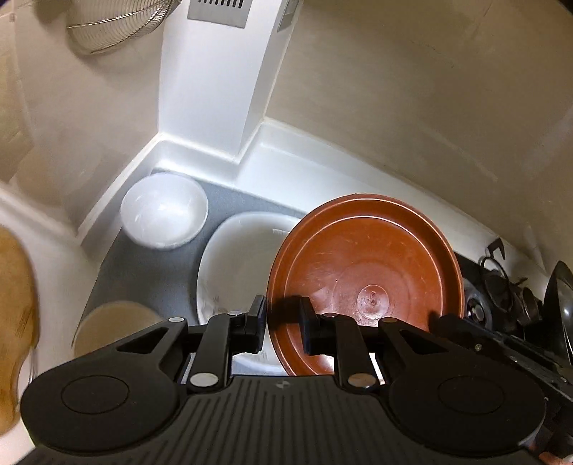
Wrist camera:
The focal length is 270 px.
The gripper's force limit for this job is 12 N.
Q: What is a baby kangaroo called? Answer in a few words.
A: A joey
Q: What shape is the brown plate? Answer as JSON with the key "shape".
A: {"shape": "round"}
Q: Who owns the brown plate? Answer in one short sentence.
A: I can't tell who owns it from the photo.
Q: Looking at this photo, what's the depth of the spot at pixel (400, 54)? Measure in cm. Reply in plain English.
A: The image puts the spot at pixel (400, 54) at a depth of 32.9 centimetres.
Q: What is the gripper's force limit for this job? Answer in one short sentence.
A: The gripper's force limit is 12 N.
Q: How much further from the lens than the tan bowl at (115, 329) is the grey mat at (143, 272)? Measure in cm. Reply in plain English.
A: Along the viewing axis, the grey mat at (143, 272) lies beyond the tan bowl at (115, 329) by 8.7 centimetres.
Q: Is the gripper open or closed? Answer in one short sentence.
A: The gripper is partly open, with a gap between its two fingers.
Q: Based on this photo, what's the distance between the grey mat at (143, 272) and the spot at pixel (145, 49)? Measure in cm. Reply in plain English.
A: The grey mat at (143, 272) and the spot at pixel (145, 49) sit about 28.6 centimetres from each other.
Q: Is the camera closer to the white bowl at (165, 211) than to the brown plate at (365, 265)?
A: No
